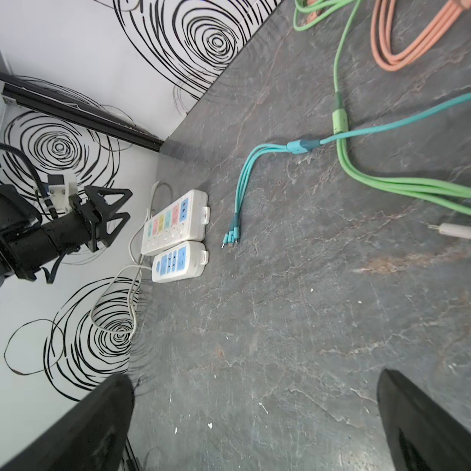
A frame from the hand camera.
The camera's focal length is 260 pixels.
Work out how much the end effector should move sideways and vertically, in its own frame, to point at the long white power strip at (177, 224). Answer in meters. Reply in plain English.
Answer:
Aligning the claw with the long white power strip at (177, 224) in the gripper frame takes 0.131 meters to the left and 0.110 meters down.
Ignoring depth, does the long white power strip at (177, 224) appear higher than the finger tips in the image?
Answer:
Yes.
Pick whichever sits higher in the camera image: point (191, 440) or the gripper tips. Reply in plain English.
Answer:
In the camera image, the gripper tips appear higher than point (191, 440).
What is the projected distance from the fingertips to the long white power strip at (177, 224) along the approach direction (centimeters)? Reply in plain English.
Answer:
The gripper's remaining advance to be level with the long white power strip at (177, 224) is 36.4 centimeters.
